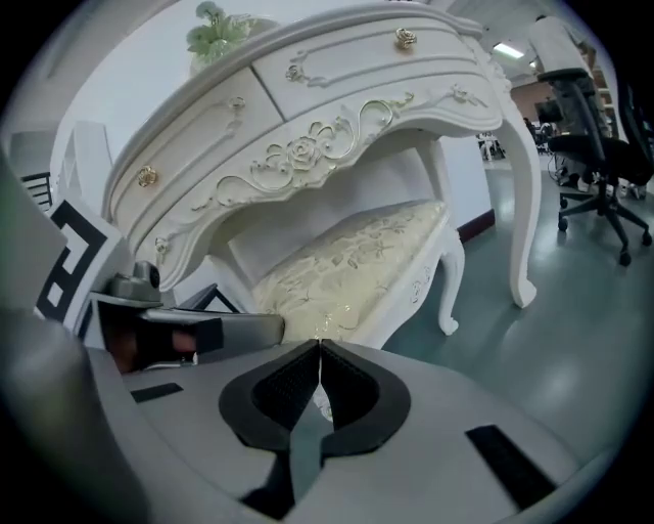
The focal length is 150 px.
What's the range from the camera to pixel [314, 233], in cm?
About 62.8 centimetres.

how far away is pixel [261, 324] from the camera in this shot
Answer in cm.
Estimated at 10.9 centimetres.

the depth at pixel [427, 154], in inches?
Roughly 17.1 inches from the viewpoint.

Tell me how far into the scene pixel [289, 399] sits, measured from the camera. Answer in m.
0.070 metres.

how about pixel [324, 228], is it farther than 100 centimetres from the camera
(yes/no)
no

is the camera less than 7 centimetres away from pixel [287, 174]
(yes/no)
no

